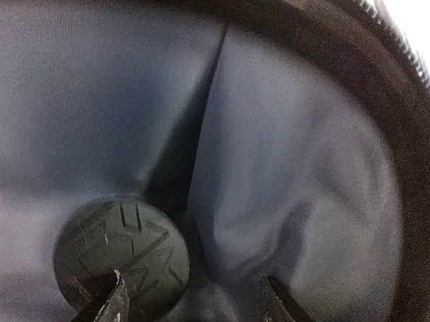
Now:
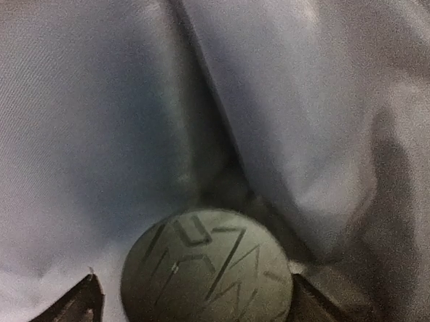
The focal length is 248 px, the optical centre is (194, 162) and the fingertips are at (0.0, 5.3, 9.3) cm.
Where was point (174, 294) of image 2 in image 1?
[96, 258]
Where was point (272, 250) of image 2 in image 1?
[181, 256]
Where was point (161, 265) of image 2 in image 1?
[95, 232]
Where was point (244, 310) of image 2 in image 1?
[143, 291]
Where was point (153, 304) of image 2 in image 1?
[77, 259]
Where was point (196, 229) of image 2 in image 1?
[133, 216]
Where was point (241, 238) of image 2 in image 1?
[163, 237]
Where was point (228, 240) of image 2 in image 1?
[152, 234]
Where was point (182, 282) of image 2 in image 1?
[106, 251]
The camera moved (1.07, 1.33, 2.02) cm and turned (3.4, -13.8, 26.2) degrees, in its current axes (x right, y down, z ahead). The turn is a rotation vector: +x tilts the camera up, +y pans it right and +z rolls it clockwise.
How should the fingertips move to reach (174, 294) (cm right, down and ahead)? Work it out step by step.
Same point in image 1: (96, 258)
Lens distortion: too large to triangulate
Depth by eye: about 7.9 cm
Right of the camera: about -0.7 cm
Down from the camera: about 4.7 cm
Offset = (right, down, depth) - fingertips = (-0.7, 4.7, 7.9) - (0.0, 5.3, 9.3) = (-0.7, -0.6, -1.4) cm
Between the fingers? maybe
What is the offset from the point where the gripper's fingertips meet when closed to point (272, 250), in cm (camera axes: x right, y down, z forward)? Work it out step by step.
Same point in image 1: (181, 256)
Lens distortion: too large to triangulate
Depth by eye: about 8.1 cm
Right of the camera: about 2.8 cm
Down from the camera: about 3.1 cm
Offset = (right, down, depth) - fingertips = (2.8, 3.1, 8.1) - (0.0, 5.3, 9.3) = (2.8, -2.2, -1.2) cm
Between the fingers? no
